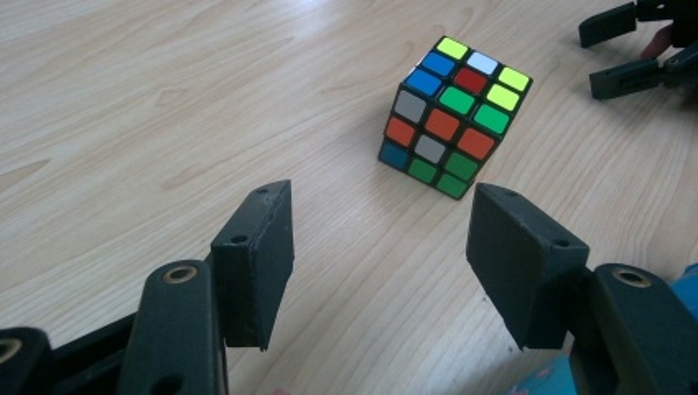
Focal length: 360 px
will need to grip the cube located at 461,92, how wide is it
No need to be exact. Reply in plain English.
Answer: To fit around the cube located at 461,92, the fingers should spread 5 centimeters.
